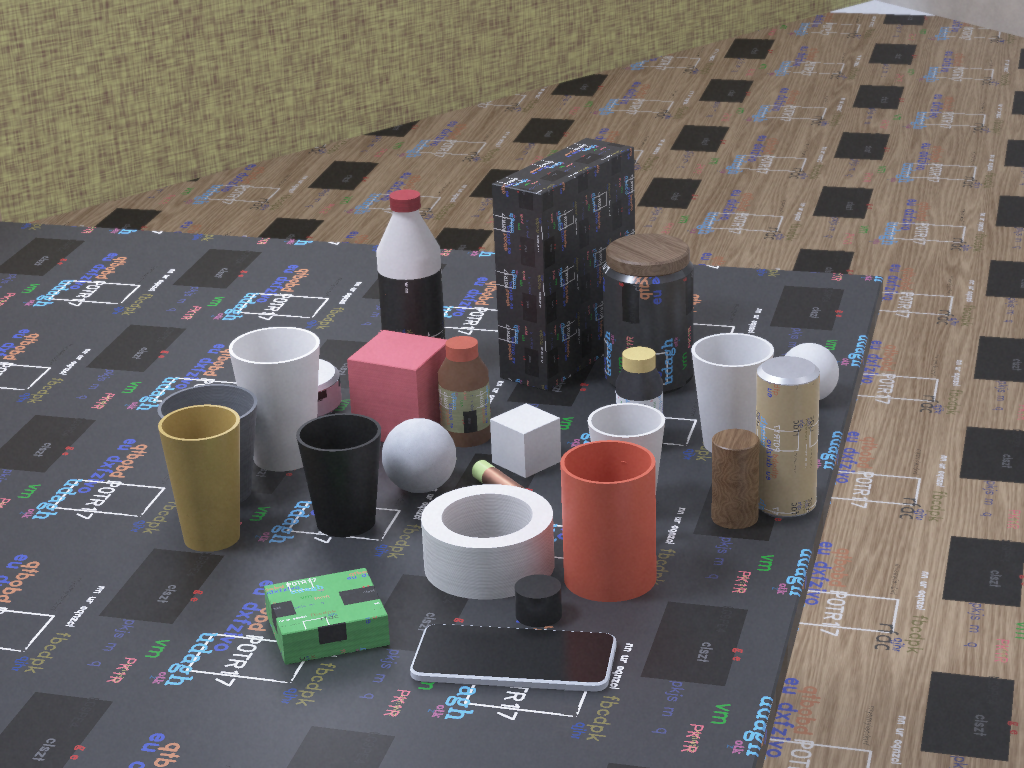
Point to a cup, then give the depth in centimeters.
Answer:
(728, 381), 185.4 centimeters

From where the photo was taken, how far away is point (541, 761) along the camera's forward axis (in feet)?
4.85

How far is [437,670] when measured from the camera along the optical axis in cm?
157.6

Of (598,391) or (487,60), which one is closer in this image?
(598,391)

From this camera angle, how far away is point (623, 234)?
208.5 centimetres

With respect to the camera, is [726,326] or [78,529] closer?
[78,529]

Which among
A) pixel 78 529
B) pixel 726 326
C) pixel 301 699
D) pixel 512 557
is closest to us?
pixel 301 699

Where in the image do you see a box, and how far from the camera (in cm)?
(396, 379), 191.2 cm

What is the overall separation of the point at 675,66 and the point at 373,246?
135.00 inches

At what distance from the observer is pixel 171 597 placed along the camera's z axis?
1.71 meters

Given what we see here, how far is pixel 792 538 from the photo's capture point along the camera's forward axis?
5.760 ft

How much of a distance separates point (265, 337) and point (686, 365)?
41.3 cm

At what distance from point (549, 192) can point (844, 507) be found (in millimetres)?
1578

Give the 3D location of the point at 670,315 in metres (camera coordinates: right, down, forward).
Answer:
(0.152, -0.066, 1.981)

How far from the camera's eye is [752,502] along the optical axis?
1767mm

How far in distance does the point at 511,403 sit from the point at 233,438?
1.195 ft

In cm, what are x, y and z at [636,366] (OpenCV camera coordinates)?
(11.3, -1.6, 187.6)

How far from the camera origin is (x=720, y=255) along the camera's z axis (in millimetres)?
4429

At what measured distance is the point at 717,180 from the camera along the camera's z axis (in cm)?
485.7
